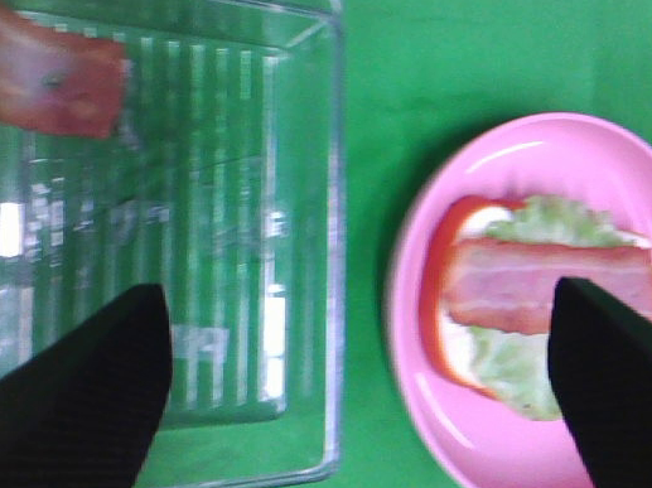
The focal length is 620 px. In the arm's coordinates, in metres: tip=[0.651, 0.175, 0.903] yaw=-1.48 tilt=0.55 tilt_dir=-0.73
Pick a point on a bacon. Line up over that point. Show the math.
Bacon: at (30, 76)
Spot straight below the gripper: (191, 231)
Gap right in the image ≈ -0.063 m
Gap up in the image ≈ 0.063 m
Image right, in the arm's axes = (cos(yaw), sin(yaw)) = (cos(-1.48), sin(-1.48)) = (0.091, -0.996)
Image up, in the arm's axes = (-sin(yaw), cos(yaw)) = (0.996, 0.091)
Move = gap right × image right + gap up × image up = -0.063 × (0.091, -0.996) + 0.063 × (0.996, 0.091) = (0.057, 0.068) m
Goal = tip + move = (0.651, 0.175) + (0.057, 0.068) = (0.708, 0.243) m
Length of the move = √(0.057² + 0.068²) = 0.089 m
Already lined up (within 0.02 m)? 0.089 ≥ 0.02, so no
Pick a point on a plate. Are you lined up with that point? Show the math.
Plate: at (578, 156)
Spot straight below the gripper: (191, 231)
Gap right in the image ≈ 0.210 m
Gap up in the image ≈ 0.038 m
Image right, in the arm's axes = (cos(yaw), sin(yaw)) = (cos(-1.48), sin(-1.48)) = (0.091, -0.996)
Image up, in the arm's axes = (-sin(yaw), cos(yaw)) = (0.996, 0.091)
Move = gap right × image right + gap up × image up = 0.210 × (0.091, -0.996) + 0.038 × (0.996, 0.091) = (0.057, -0.206) m
Goal = tip + move = (0.651, 0.175) + (0.057, -0.206) = (0.708, -0.031) m
Length of the move = √(0.057² + (-0.206)²) = 0.214 m
Lined up (within 0.02 m)? 0.214 ≥ 0.02, so no
